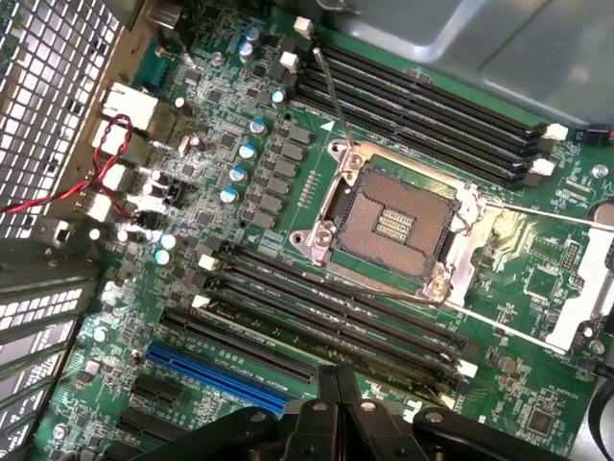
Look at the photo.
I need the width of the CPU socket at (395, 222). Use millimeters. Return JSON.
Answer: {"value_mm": 58}
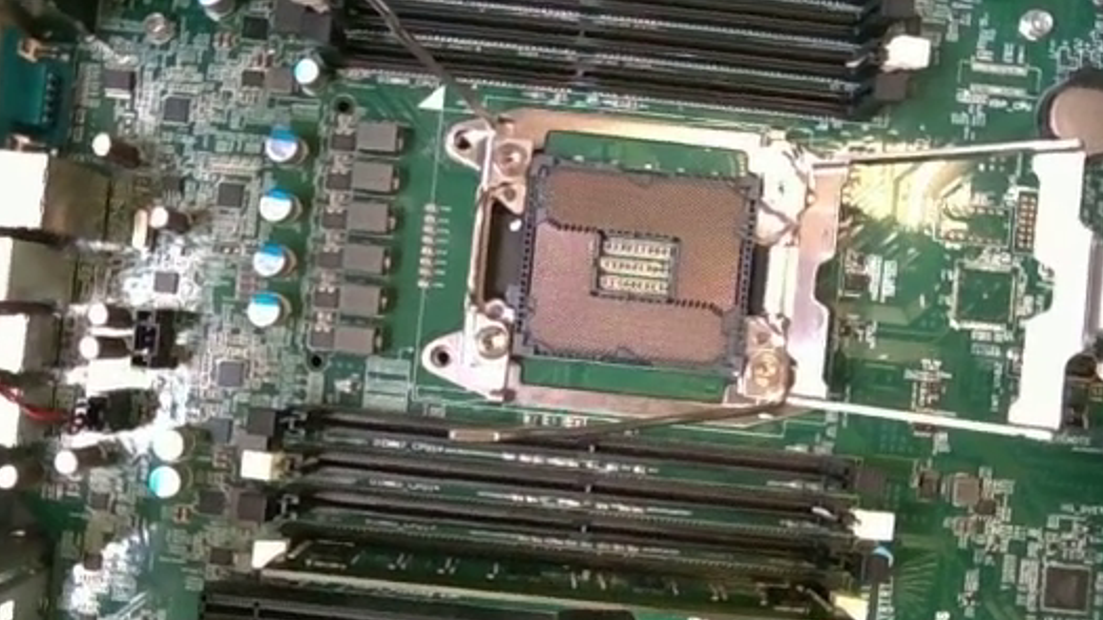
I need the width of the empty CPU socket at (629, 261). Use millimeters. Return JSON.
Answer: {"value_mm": 57}
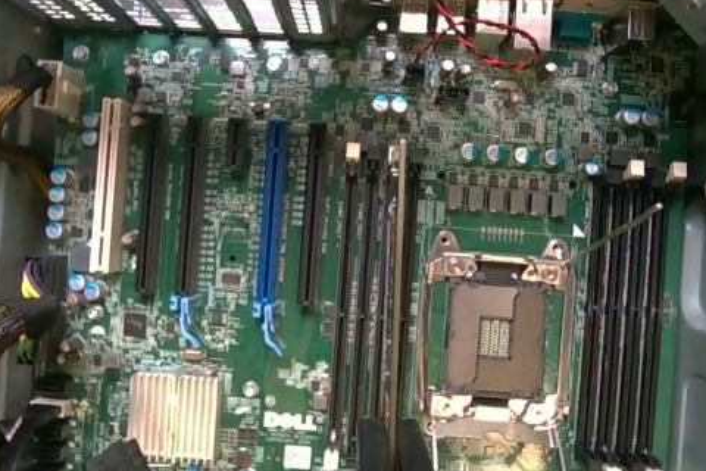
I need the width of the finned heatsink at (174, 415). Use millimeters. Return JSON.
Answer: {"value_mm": 45}
